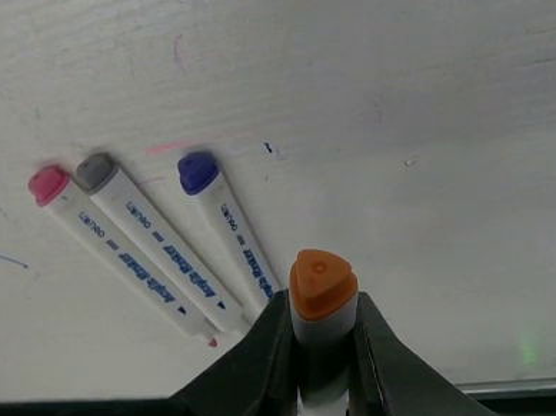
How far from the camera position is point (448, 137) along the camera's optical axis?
0.160 metres

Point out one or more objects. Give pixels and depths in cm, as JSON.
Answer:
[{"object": "orange-ended pen", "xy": [325, 285], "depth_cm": 10.5}]

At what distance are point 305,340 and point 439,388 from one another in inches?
1.29

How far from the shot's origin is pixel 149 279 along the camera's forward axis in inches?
8.80

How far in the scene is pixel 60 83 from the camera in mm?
168

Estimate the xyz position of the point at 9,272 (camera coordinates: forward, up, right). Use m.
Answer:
(0.249, -0.027, -0.113)

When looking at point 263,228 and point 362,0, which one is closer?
point 362,0

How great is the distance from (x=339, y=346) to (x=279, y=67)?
77 mm

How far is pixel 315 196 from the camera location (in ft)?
0.613

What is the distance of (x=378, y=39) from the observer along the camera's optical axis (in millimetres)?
141

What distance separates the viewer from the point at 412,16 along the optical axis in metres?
0.135

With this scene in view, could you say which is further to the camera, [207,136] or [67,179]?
[67,179]

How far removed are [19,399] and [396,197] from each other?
286 millimetres

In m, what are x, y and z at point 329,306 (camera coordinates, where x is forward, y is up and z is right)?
(0.105, -0.018, 0.010)

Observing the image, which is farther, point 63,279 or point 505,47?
point 63,279

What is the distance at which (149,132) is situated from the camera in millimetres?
177

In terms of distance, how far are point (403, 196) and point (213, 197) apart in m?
0.061

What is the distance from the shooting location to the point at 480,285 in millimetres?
209
